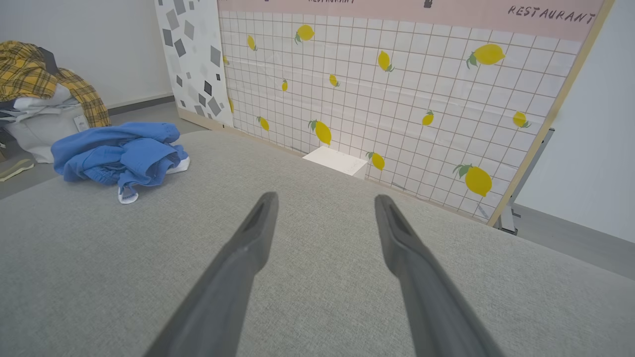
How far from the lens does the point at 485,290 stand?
25.5 cm

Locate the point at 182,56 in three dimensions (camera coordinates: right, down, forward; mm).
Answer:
(-737, -662, 1319)

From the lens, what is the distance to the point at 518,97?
2.068 feet

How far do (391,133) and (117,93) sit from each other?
6.136ft

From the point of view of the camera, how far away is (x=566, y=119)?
70.6 centimetres

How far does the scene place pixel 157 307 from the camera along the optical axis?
8.76 inches

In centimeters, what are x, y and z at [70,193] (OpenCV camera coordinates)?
(-38.2, 2.4, 36.4)

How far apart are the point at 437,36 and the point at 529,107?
307mm

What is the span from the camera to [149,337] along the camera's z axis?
0.665ft

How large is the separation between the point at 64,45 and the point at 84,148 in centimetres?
162.6

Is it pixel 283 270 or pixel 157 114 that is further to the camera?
pixel 157 114

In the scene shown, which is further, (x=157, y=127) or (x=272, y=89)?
(x=272, y=89)

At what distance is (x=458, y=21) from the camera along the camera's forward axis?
635 millimetres

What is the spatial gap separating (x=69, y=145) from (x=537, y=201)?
4.126ft

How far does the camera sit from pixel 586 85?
0.651 m

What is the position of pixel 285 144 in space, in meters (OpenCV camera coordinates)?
(-0.155, -0.161, 1.179)

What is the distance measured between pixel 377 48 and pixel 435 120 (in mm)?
291

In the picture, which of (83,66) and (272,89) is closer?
(272,89)

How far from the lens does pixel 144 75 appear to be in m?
1.742

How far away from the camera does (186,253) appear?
10.75 inches

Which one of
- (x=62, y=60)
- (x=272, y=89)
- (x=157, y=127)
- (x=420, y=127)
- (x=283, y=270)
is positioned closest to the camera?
(x=283, y=270)

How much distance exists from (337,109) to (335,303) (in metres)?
0.811

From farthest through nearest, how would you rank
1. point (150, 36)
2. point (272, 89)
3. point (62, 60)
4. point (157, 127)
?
point (150, 36) > point (62, 60) > point (272, 89) > point (157, 127)
